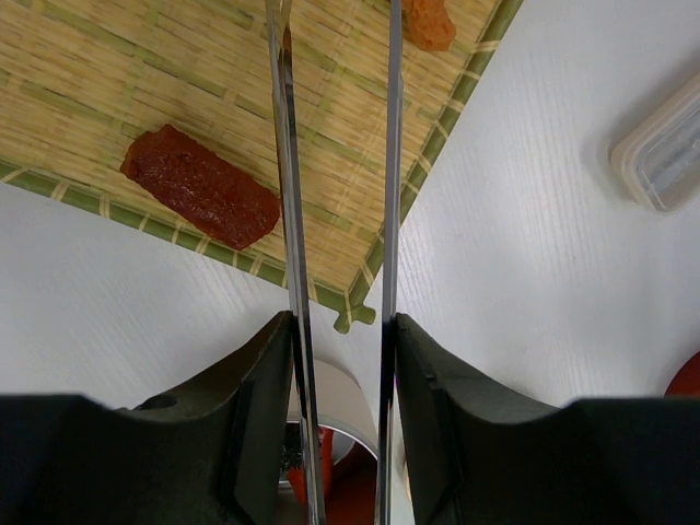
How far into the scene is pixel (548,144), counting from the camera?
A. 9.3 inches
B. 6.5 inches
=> A. 9.3 inches
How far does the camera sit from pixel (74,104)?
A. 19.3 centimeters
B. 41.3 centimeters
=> A. 19.3 centimeters
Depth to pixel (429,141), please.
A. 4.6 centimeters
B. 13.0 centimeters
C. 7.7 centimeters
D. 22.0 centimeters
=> D. 22.0 centimeters
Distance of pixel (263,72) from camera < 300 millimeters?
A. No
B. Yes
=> B. Yes
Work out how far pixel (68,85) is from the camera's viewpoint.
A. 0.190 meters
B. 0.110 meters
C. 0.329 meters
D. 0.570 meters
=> A. 0.190 meters
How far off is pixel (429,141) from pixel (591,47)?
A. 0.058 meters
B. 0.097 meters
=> B. 0.097 meters
